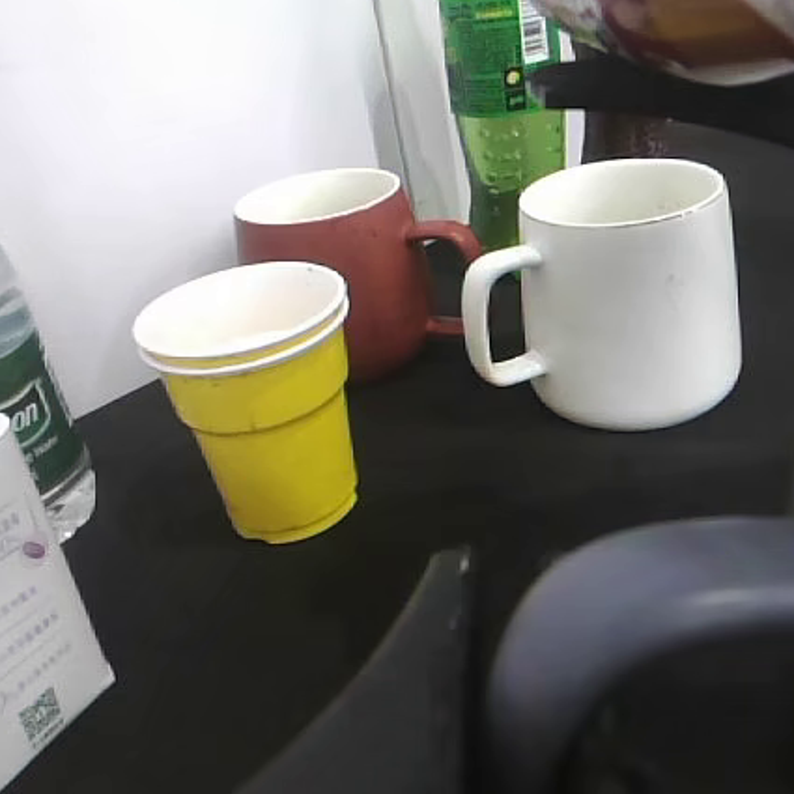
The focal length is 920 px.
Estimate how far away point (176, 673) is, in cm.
27.3
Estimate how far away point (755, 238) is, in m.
0.501
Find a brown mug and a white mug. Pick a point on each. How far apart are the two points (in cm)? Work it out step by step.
Brown mug: pixel (337, 255), depth ≈ 39.4 cm
White mug: pixel (624, 296), depth ≈ 33.3 cm
Difference in the image plane ≈ 11.7 cm
Depth difference = 39.4 - 33.3 = 6.1 cm
Total distance = √(difference in the image plane² + depth difference²) = √(11.7² + 6.1²) = 13.2 cm
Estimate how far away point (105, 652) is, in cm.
28.6
